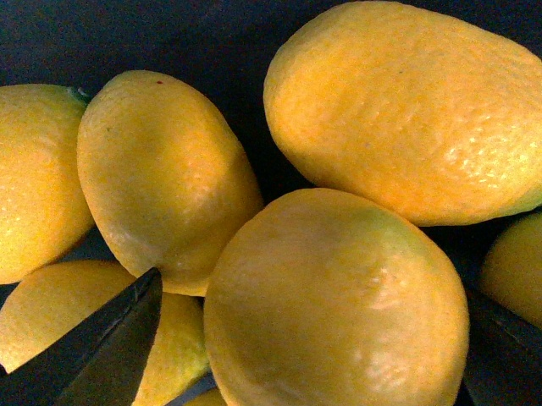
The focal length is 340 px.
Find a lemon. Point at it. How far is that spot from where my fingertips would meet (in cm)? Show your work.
Where the fingertips would meet: pixel (297, 282), depth ≈ 10.0 cm
Lemon: pixel (339, 305), depth ≈ 6.1 cm
Ahead = object depth − fingertip depth = 6.1 − 10.0 = -3.9 cm
Right of the fingertips ≈ 0.4 cm
Down from the fingertips ≈ -0.5 cm
Straight-line distance = √(ahead² + right² + down²) = √((-3.9)² + 0.4² + (-0.5)²) = 4.0 cm
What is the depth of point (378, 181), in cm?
7.8
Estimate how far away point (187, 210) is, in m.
0.09
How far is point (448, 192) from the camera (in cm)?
7.3
